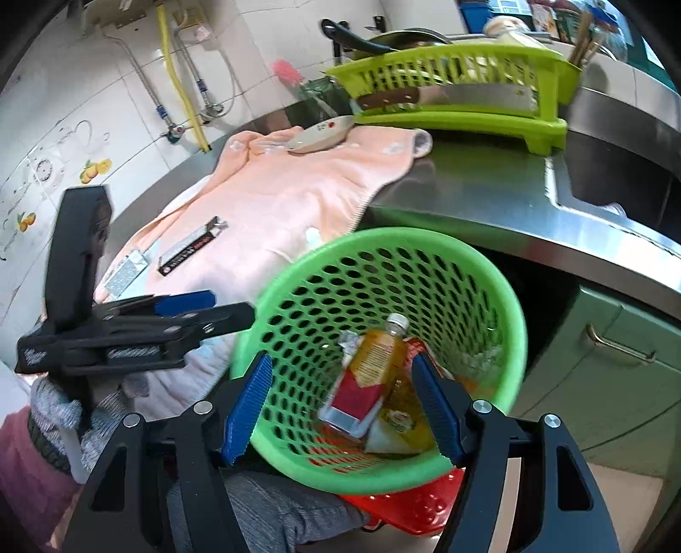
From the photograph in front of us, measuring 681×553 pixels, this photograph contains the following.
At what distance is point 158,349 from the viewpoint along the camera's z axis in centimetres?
10.4

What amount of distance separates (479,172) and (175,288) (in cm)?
44.3

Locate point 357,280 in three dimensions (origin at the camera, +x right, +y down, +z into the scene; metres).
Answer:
(0.023, -0.011, 0.342)

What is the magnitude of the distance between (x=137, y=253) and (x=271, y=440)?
1.501ft

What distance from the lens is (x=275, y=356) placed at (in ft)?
0.95

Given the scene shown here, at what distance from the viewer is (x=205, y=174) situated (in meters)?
0.63

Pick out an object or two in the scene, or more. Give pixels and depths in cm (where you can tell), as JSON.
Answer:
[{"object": "sink", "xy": [617, 179]}, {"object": "red basket", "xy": [404, 511]}, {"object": "bottle", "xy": [368, 370], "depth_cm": 30.6}]

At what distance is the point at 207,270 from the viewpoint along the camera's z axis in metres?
0.31

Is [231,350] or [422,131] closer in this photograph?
[231,350]

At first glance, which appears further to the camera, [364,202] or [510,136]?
[510,136]

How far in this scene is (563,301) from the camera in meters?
0.23

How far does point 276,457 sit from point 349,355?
222 mm

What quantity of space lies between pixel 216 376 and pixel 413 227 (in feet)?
0.91

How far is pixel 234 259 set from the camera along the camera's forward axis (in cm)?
30.4

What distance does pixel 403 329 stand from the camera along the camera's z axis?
1.173 feet

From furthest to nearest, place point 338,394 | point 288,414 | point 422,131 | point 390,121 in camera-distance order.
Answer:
1. point 390,121
2. point 422,131
3. point 338,394
4. point 288,414

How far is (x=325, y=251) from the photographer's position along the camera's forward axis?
0.31 meters

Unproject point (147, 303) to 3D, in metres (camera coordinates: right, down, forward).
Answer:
(-0.160, 0.012, 0.176)
